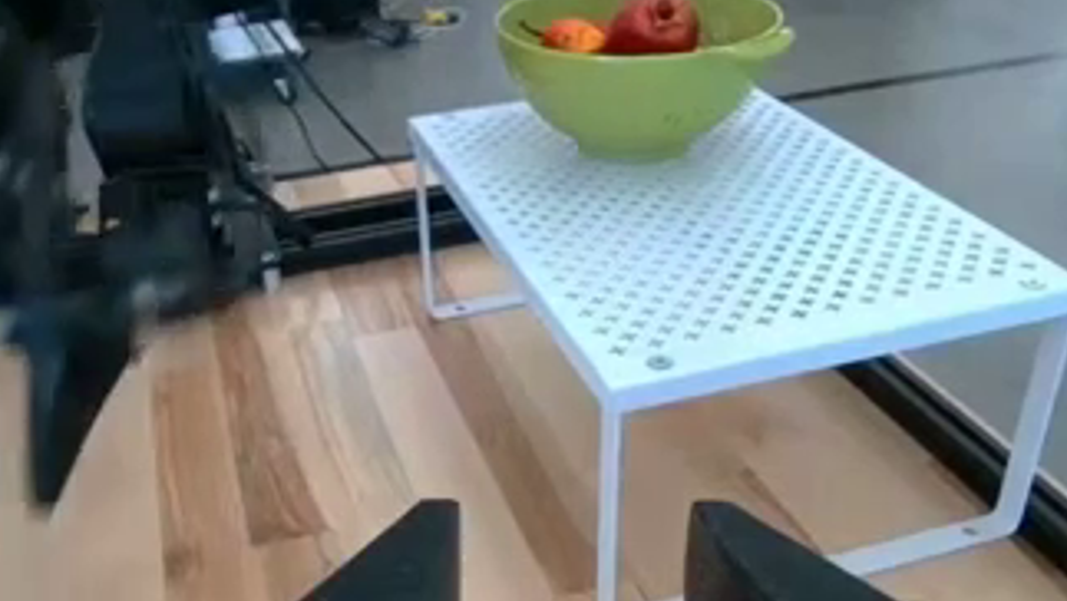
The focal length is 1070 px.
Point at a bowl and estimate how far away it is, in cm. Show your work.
Location: (629, 104)
Opposite edges: (507, 59), (757, 77)
Span in the image = sqrt((757 - 507)^2 + (77 - 59)^2) = 251 px
Actual span ≈ 12.5 cm
Depth = focal length * actual span / span in the image = 1070 * 12.5 / 251 = 53.3 cm
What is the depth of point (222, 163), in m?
0.74
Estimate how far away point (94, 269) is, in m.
0.43
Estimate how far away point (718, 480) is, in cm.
56.3
